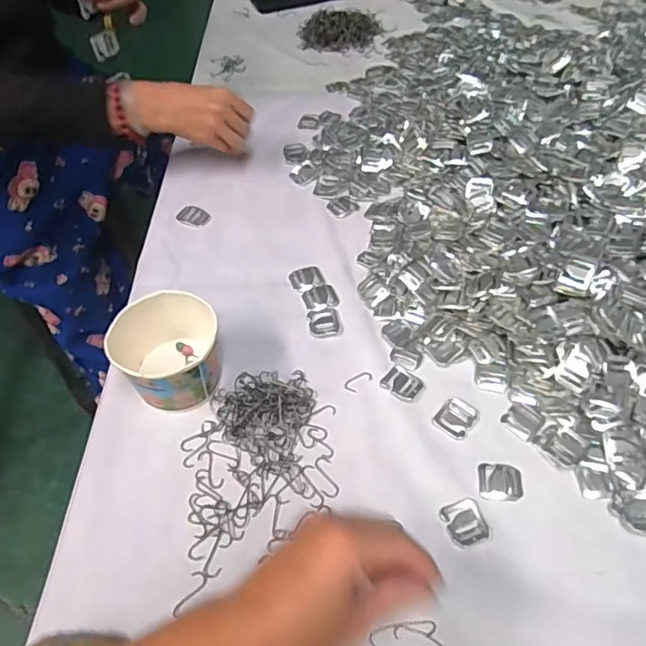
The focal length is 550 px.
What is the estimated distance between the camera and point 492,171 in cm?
65.2

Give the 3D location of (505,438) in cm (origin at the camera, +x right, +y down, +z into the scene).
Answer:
(16.3, 10.3, 48.7)

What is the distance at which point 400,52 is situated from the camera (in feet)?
2.919

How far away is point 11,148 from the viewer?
2.554ft

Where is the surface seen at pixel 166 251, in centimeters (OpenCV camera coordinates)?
(-18.0, -8.2, 62.9)

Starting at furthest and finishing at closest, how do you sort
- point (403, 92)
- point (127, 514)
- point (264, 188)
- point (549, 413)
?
point (403, 92), point (264, 188), point (549, 413), point (127, 514)

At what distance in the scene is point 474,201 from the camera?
631mm

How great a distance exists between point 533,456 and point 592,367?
99 millimetres

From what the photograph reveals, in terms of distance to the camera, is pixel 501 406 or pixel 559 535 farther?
pixel 501 406

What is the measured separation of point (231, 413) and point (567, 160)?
1.589 feet

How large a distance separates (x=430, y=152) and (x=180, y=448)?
1.525 feet

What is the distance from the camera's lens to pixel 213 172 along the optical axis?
0.719 meters

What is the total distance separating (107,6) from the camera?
642 millimetres

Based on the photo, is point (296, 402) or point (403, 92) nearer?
point (296, 402)

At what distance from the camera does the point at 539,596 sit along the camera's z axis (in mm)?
413

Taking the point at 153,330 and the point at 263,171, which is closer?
the point at 153,330

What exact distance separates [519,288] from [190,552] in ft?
1.262

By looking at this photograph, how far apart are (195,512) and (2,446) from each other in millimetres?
1131

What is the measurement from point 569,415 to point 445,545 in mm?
168

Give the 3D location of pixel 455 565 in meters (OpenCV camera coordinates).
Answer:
(0.103, 0.189, 0.425)

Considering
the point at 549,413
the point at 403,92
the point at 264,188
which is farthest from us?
the point at 403,92

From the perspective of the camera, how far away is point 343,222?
65.9cm

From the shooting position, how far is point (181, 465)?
47.4 cm
